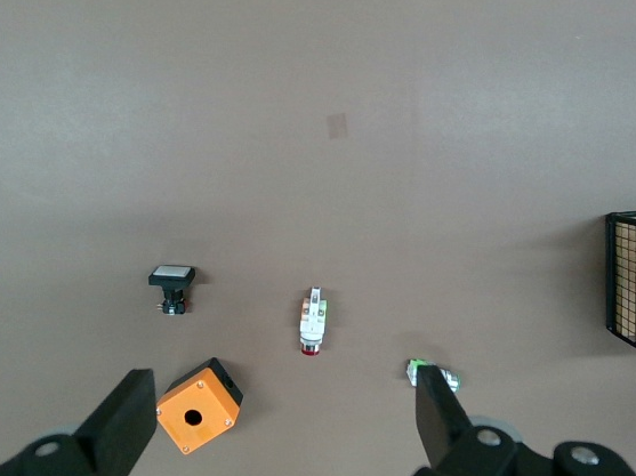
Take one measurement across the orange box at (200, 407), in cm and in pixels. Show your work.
Actual size ≈ 8.2 cm
Edges: (181, 380), (219, 435)
Size in the image = √((219 - 181)² + (435 - 380)²) = 67 px
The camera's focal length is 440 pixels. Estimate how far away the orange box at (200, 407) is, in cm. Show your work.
Distance = focal length · actual size / size in the image = 440 · 8.2 / 67 = 53.9 cm
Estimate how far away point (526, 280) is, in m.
0.571
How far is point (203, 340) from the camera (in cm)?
58.9
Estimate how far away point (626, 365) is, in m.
0.583
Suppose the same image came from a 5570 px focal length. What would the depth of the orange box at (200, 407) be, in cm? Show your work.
Distance = focal length · actual size / size in the image = 5570 · 8.2 / 67 = 681.7 cm
